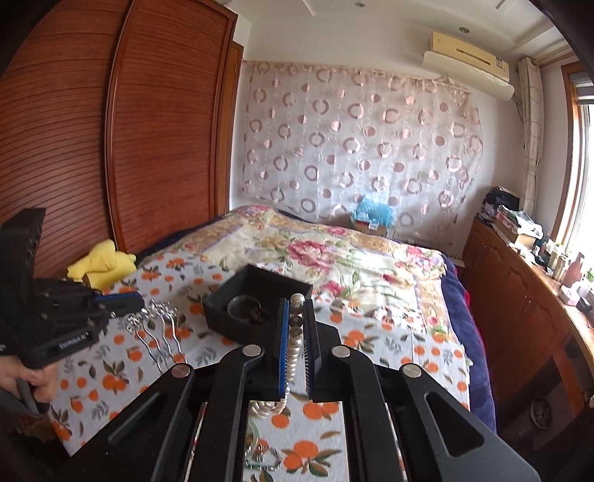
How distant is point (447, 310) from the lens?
0.83m

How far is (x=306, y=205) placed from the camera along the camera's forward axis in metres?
2.20

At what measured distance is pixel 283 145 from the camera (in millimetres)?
2017

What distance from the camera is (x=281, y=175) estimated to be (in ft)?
7.05

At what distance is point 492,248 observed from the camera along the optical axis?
1.27 meters

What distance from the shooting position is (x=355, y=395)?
0.06m

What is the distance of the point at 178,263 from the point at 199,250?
514 mm

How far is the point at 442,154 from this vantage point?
1.54m

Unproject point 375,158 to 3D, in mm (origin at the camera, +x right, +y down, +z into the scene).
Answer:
(701, -805, 1812)

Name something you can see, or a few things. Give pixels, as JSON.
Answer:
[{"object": "silver chain", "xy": [156, 326]}]

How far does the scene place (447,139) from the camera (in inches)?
57.77

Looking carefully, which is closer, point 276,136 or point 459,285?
point 459,285

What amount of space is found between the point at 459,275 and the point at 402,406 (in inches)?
86.27

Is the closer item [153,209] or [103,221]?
[103,221]

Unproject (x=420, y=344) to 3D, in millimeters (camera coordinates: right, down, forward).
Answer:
(215, 163, 330)

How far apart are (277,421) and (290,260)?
88.2 centimetres

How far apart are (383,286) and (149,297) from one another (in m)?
0.90

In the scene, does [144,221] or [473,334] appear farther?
[144,221]
